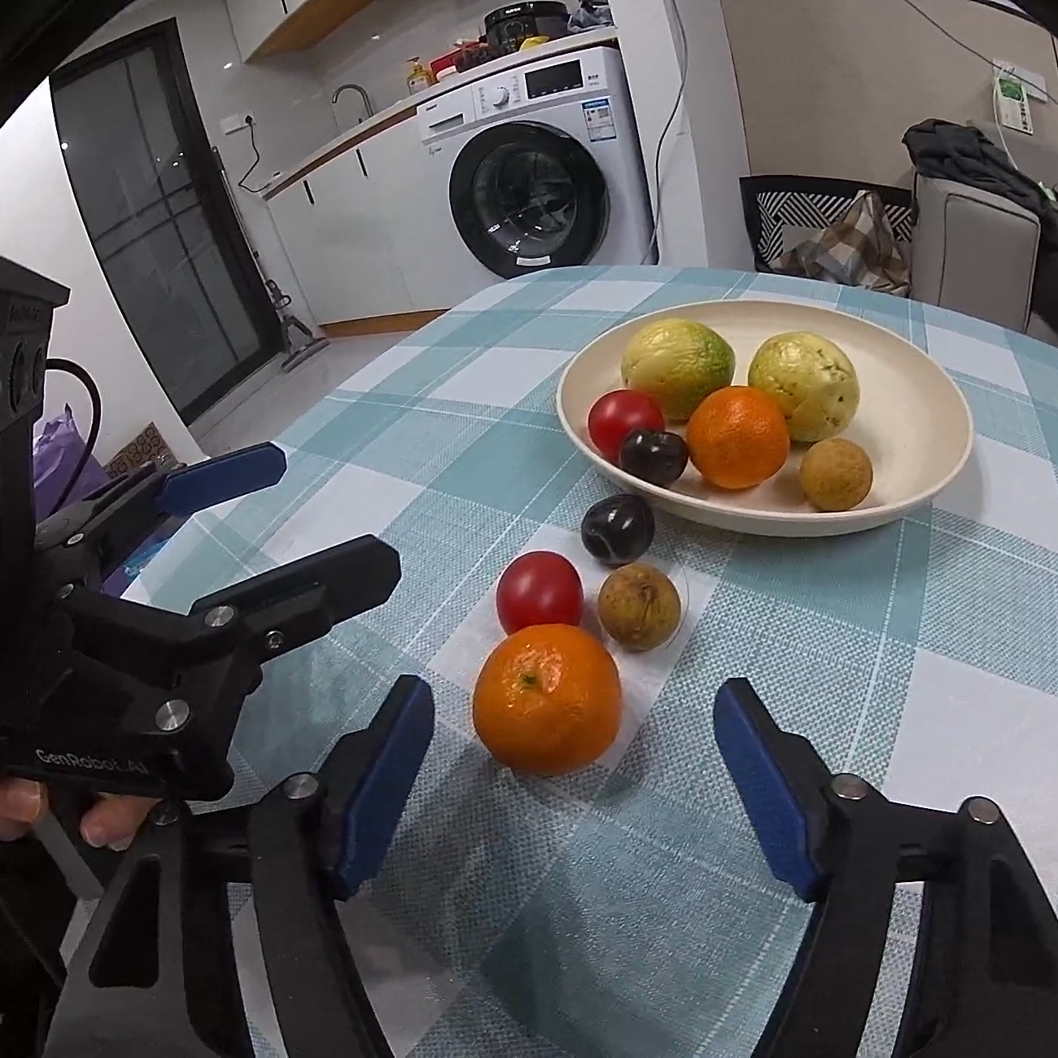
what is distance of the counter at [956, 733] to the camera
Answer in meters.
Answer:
0.111 meters
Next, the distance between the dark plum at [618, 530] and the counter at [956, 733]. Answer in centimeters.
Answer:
13.1 centimeters
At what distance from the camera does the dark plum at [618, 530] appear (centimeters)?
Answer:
16.8 centimeters
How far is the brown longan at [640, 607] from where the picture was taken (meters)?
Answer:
0.141 meters
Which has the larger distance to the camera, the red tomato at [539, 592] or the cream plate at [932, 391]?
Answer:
the cream plate
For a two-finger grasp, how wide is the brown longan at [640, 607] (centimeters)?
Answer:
2.5 centimeters
